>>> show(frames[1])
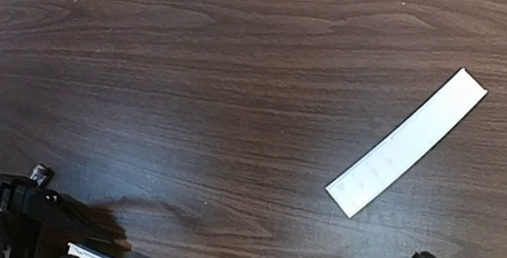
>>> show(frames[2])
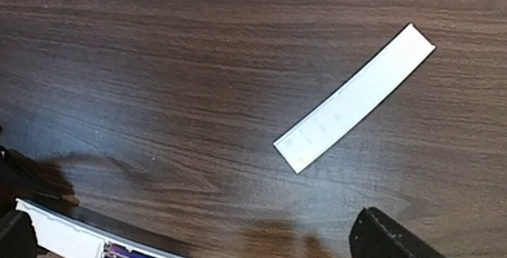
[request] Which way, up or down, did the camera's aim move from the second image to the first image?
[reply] up
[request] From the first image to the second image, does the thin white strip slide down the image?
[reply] no
